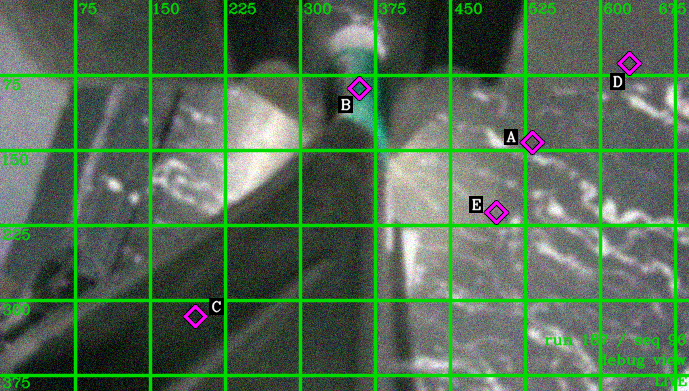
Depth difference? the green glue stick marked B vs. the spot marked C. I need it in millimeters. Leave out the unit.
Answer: 49
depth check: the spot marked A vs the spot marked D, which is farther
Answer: spot marked A
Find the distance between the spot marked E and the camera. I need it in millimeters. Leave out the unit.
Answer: 412
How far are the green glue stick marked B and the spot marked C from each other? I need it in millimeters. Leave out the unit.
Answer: 82
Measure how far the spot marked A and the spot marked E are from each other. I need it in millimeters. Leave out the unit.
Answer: 88
